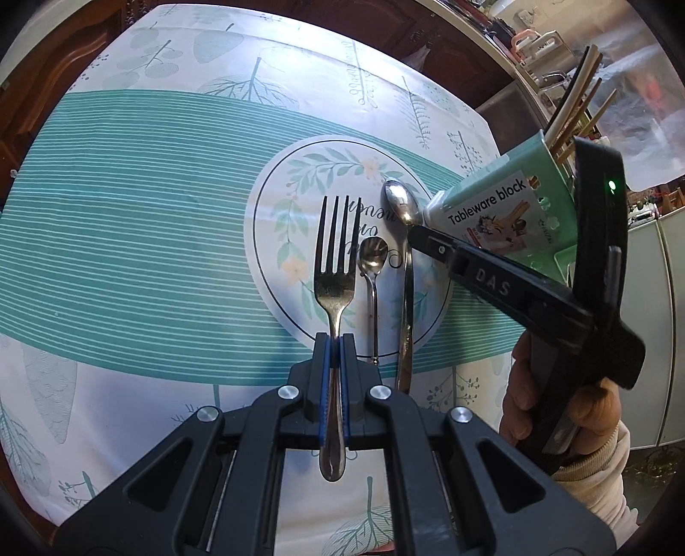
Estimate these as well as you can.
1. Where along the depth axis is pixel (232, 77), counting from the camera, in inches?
7.6
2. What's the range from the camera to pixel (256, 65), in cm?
20.9
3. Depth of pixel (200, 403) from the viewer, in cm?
13.2
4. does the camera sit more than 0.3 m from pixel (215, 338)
no
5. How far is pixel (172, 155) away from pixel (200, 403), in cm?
17.5
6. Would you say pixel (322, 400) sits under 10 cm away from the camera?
yes
